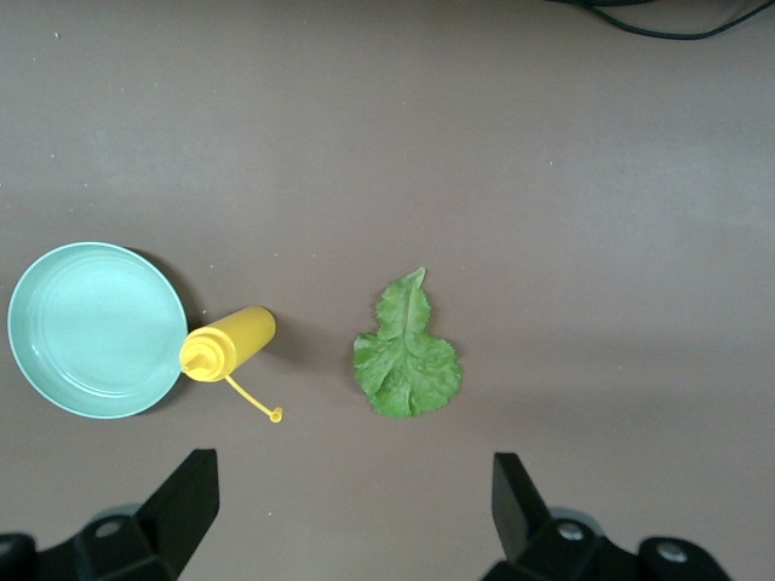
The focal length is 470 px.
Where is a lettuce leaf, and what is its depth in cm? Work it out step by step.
Position in the image: (407, 351)
Edges: (380, 296), (423, 412)
Size in pixels = sqrt((423 - 380)^2 + (412 - 296)^2) = 124 px
Actual size: about 14.2 cm
Depth = focal length * actual size / size in pixels = 470 * 14.2 / 124 = 53.8 cm
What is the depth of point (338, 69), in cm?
49.6
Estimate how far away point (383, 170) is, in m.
0.51
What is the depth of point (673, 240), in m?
0.51
